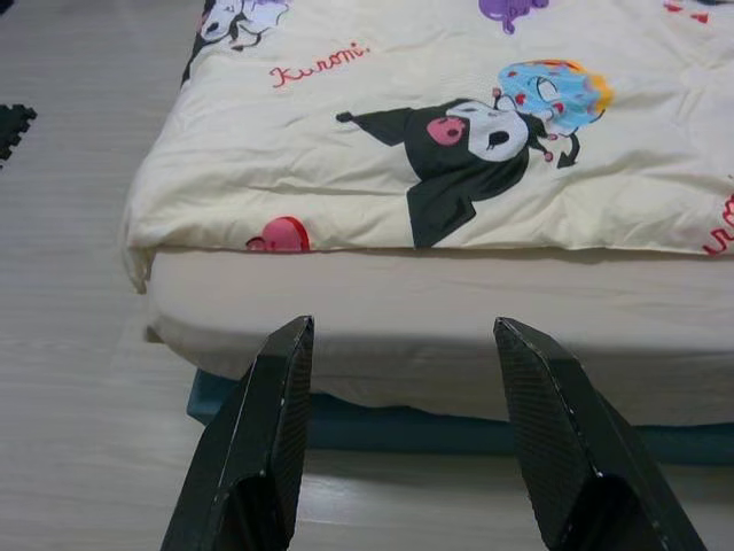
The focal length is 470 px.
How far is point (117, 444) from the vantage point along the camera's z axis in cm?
84.2

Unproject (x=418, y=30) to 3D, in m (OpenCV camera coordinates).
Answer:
(0.065, -0.319, 0.618)

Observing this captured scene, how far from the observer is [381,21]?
0.630 m

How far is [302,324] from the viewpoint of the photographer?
0.108 m

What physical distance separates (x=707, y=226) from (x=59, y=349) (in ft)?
3.529

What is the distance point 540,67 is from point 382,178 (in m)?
0.251

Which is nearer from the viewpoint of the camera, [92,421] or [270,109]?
[270,109]

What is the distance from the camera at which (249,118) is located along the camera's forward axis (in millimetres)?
541

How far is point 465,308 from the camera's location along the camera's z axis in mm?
454

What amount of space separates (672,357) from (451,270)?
218 millimetres

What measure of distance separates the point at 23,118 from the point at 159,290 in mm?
1170

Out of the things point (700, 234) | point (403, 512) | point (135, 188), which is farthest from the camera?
point (403, 512)

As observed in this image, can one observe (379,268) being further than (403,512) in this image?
No

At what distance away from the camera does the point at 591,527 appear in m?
0.073

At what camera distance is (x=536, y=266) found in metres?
0.466

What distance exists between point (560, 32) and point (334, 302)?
1.482 ft

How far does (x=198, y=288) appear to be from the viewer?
49.9cm

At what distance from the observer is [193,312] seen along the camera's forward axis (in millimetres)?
490

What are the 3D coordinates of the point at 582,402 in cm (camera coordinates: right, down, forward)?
(3.6, 2.2, 7.9)

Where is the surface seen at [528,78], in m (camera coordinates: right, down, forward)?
(0.187, -0.227, 0.548)

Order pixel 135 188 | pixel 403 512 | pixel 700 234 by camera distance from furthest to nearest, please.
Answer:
pixel 403 512, pixel 135 188, pixel 700 234

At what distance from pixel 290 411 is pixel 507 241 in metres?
0.409

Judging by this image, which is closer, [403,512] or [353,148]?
[353,148]
